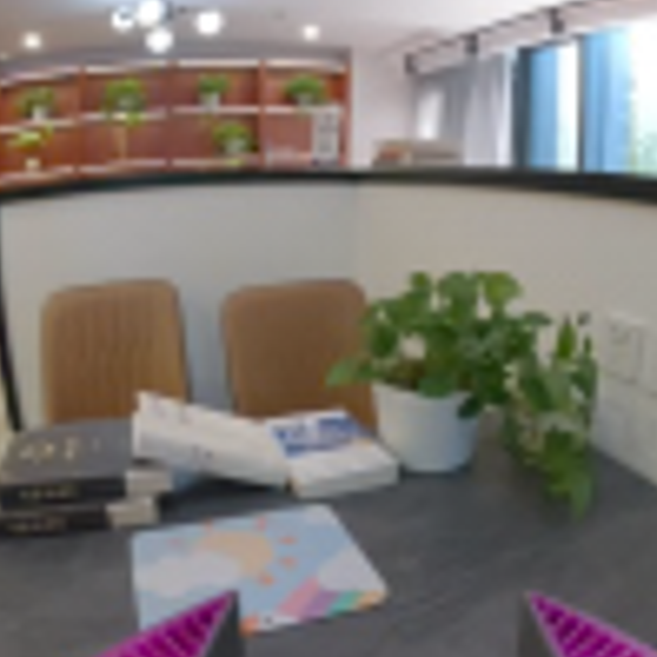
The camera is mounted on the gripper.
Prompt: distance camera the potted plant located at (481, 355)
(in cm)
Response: roughly 67.2cm

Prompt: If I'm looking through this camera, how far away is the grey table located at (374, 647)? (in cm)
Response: roughly 47.7cm

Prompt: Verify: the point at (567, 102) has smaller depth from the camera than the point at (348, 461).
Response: no

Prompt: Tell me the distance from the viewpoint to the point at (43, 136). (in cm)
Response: roughly 425.6cm

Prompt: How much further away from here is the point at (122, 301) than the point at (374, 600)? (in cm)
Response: roughly 100.6cm

